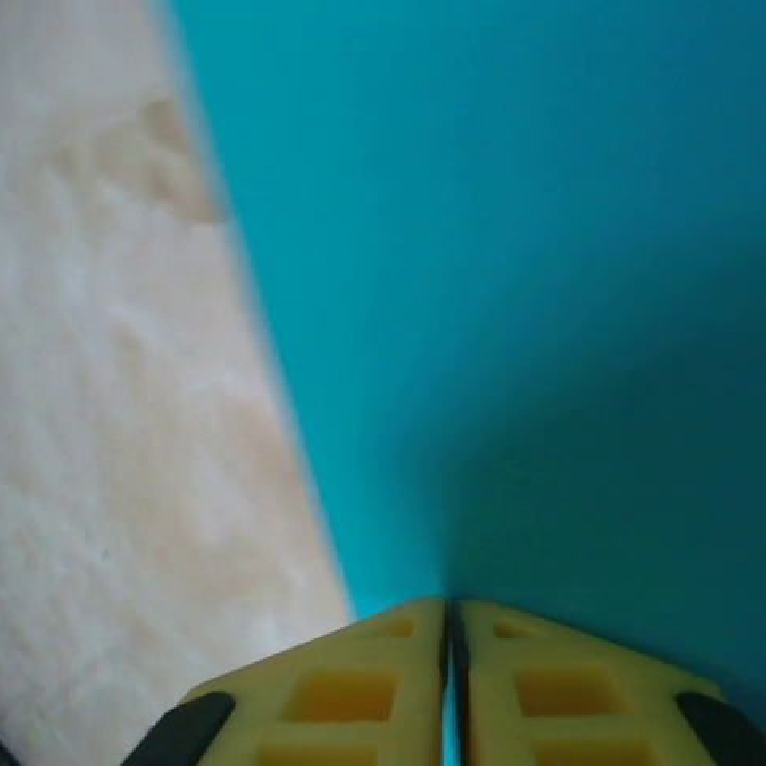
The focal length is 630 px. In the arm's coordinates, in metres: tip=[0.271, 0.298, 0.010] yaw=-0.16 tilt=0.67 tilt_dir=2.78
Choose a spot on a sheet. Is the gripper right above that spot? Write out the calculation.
Sheet: pixel (616, 288)
Spot straight below the gripper: (459, 627)
Error right in the image ≈ 0.021 m
Error up in the image ≈ 0.053 m
Image right, in the arm's axes = (cos(yaw), sin(yaw)) = (cos(-0.16), sin(-0.16)) = (0.987, -0.159)
Image up, in the arm's axes = (-sin(yaw), cos(yaw)) = (0.159, 0.987)
Move = error right × image right + error up × image up = 0.021 × (0.987, -0.159) + 0.053 × (0.159, 0.987) = (0.029, 0.049) m
Goal = tip + move = (0.271, 0.298) + (0.029, 0.049) = (0.300, 0.347) m
Distance to move = √(0.029² + 0.049²) = 0.057 m
Lined up (within 0.02 m)? 0.057 ≥ 0.02, so no
